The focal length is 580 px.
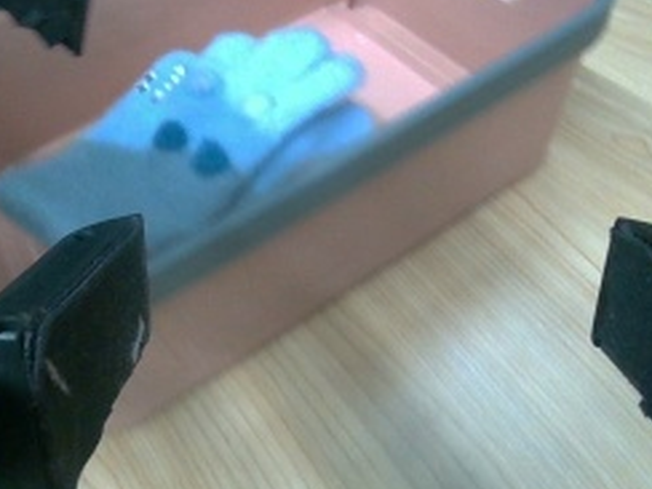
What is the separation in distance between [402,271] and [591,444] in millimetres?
94

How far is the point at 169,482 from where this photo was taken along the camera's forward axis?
209 mm

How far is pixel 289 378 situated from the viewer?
0.226 m

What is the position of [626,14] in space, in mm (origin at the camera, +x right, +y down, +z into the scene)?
(171, -131, 328)

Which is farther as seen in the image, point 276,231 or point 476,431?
point 476,431

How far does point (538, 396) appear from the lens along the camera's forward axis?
8.34 inches

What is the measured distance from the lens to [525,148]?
0.244 meters

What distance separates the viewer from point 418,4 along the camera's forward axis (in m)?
0.313

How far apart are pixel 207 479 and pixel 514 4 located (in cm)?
23.5

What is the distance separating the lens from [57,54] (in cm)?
28.5

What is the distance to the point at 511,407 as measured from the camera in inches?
8.30

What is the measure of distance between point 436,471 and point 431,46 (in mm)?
224

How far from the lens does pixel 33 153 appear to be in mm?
309

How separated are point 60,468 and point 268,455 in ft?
0.503

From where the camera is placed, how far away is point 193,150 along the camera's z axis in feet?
0.693

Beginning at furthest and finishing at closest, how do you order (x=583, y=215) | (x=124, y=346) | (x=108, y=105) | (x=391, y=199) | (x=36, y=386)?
(x=108, y=105), (x=583, y=215), (x=391, y=199), (x=124, y=346), (x=36, y=386)

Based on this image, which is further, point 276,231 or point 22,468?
point 276,231

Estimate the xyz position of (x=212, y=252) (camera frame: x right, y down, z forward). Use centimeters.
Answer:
(-3.2, 0.2, 16.2)

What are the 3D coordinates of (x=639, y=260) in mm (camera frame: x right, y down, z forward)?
(44, 2, 83)

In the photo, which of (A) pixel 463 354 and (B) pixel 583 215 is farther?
(B) pixel 583 215

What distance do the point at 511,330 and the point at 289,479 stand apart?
100 millimetres

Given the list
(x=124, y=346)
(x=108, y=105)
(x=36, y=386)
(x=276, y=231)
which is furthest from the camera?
(x=108, y=105)

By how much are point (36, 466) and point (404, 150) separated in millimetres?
139
